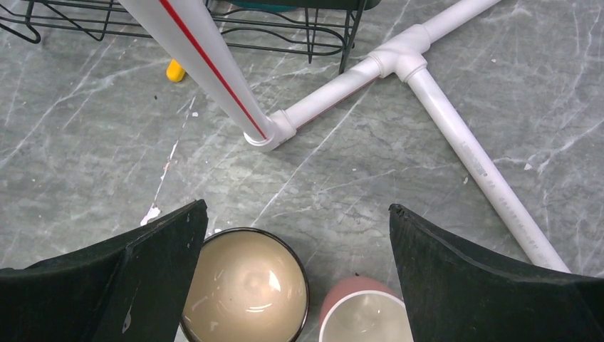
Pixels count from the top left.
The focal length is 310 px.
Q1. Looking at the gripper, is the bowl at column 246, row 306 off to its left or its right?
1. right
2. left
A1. 2

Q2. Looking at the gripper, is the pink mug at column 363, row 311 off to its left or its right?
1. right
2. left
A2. 1

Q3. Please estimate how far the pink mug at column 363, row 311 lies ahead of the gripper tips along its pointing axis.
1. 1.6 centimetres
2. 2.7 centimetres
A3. 1

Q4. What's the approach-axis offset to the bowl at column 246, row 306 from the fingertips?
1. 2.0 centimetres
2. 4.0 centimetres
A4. 1

